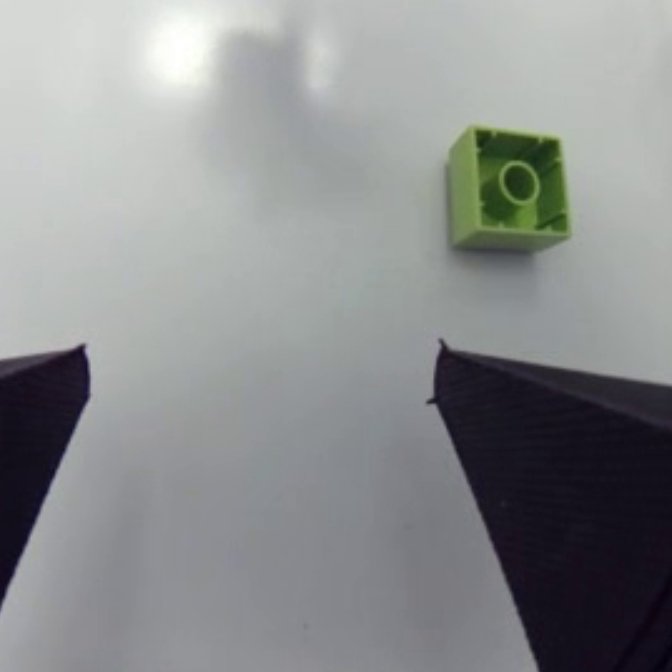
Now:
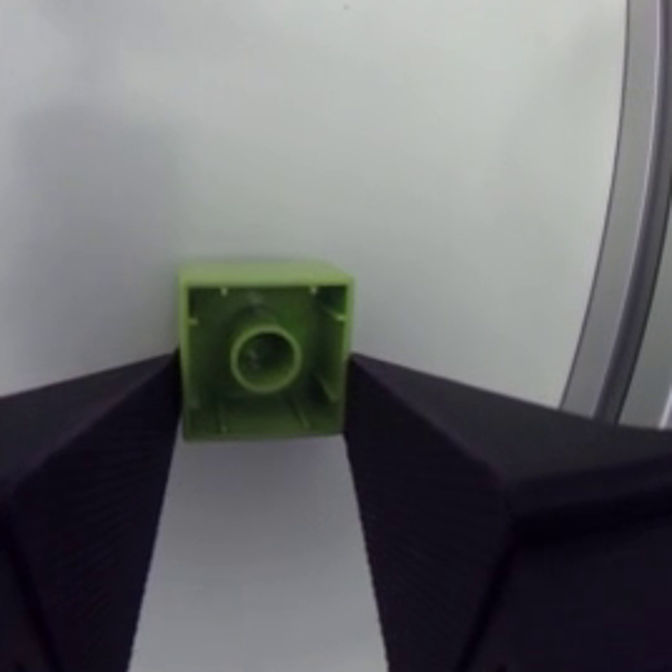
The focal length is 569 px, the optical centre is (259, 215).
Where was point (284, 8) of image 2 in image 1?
[491, 21]
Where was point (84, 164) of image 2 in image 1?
[391, 93]
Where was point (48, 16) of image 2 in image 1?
[360, 14]
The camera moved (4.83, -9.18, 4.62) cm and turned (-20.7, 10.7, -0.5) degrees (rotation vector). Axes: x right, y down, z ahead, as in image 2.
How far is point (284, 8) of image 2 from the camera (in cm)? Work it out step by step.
Match in image 1: (491, 21)
Lens distortion: too large to triangulate
Estimated depth ≈ 12.0 cm
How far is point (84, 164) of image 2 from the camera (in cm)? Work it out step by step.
Match in image 1: (391, 93)
Lens distortion: too large to triangulate
Estimated depth ≈ 11.3 cm
